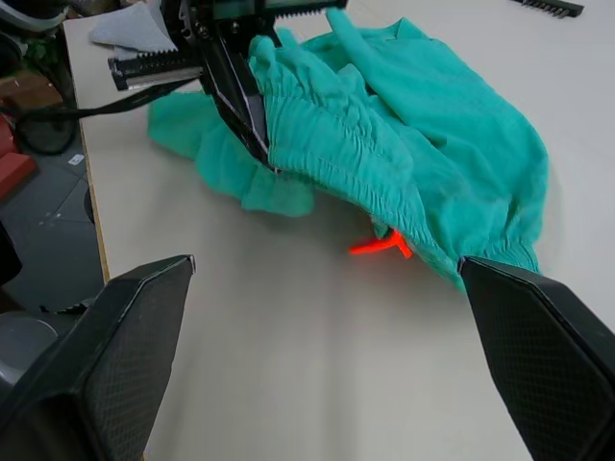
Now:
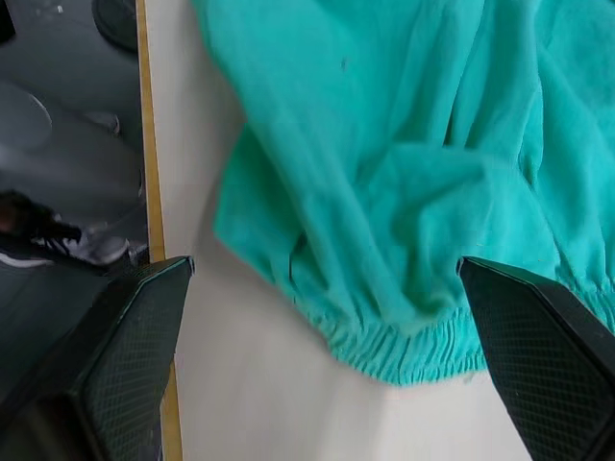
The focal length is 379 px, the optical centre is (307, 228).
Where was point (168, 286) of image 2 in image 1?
on the gripper
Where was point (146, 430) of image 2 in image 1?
on the gripper
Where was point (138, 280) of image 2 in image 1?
on the gripper
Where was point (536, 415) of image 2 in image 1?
on the gripper
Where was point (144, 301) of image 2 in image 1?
on the gripper
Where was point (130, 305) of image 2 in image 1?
on the gripper
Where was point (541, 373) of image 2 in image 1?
on the gripper
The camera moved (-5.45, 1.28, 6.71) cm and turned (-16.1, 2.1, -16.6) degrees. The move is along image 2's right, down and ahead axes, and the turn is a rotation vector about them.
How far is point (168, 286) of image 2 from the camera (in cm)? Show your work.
Match in image 1: it moves with the camera, so can't triangulate
Depth ≈ 8.7 cm
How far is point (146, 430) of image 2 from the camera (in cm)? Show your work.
Match in image 1: it moves with the camera, so can't triangulate
Depth ≈ 7.4 cm
